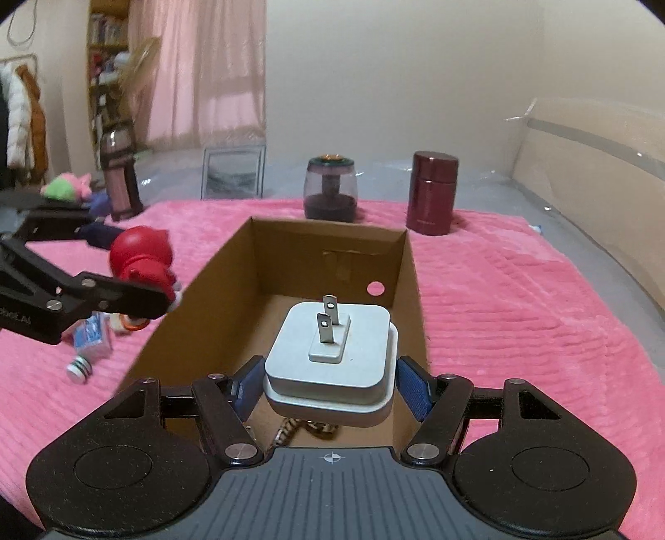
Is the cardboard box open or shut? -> Open
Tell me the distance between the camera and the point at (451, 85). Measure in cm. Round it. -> 113 cm
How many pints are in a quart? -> Two pints
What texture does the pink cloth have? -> Soft and ribbed
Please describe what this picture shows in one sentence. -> A black gripper with blue fingertips holds a white plug adapter over a cardboard box on a pink cloth, with another robot arm holding a red object on the left and several containers behind.
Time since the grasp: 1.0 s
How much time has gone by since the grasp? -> 1.0 s
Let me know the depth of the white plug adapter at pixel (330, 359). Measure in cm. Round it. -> 12 cm
